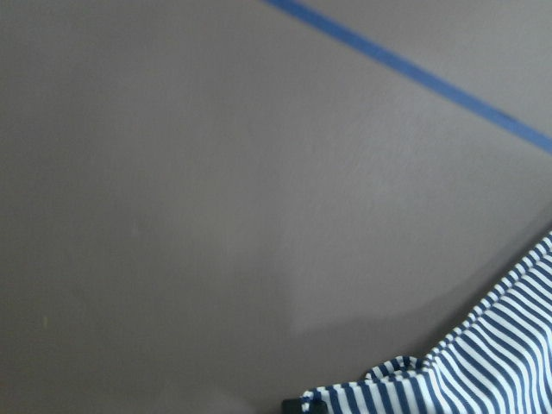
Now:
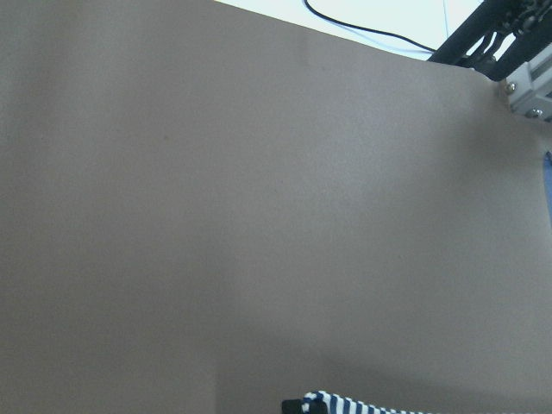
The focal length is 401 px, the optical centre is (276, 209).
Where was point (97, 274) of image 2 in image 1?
out of view
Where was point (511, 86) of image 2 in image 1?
out of view
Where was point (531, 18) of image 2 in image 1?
out of view
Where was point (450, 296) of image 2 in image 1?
out of view
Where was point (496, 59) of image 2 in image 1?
out of view
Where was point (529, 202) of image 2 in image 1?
out of view
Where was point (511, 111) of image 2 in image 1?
out of view
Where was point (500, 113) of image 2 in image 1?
out of view
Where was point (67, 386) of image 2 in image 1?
out of view
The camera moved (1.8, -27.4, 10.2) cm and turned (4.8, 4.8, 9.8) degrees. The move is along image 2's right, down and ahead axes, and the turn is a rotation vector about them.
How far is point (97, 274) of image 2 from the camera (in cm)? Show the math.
Same point in image 1: out of view, so can't triangulate
Depth by eye: about 19.7 cm
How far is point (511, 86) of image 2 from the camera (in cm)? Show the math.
Same point in image 1: out of view, so can't triangulate
Depth by eye: about 30.9 cm
